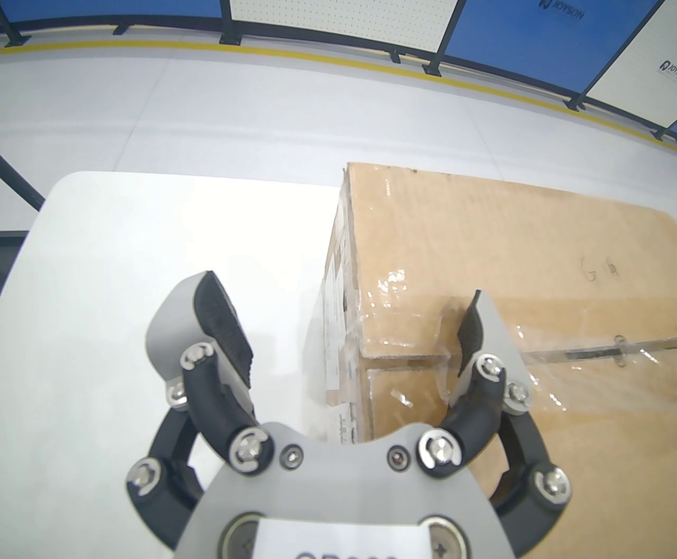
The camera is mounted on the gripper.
Q: Which is closer to where the photo was taken from, pixel (552, 61) or pixel (329, 89)?
A: Pixel (329, 89).
Q: depth from camera for pixel (119, 228)
Measure in cm. No need to be exact. Don't use digits.
A: Twenty-eight centimetres.
Q: is pixel (99, 517) nearer to camera compared to pixel (135, 307)
(Y/N)
A: Y.
Q: Does the camera see pixel (547, 36) from a shorter distance than pixel (481, 168)? (Y/N)
A: N.
Q: Length of the straight line joining pixel (552, 61) and pixel (99, 517), in cm? No need to be exact. Don't use digits.
A: Three hundred twenty-one centimetres.
Q: If you stretched a string from pixel (135, 307) straight to pixel (481, 168), how long would it be, in cm? No need to be exact. Don't use digits.
A: One hundred seventy-one centimetres.
Q: How far apart, point to point, are pixel (119, 228) and pixel (547, 36), in cm? No need to be exact. Don't use digits.
A: Two hundred ninety centimetres.
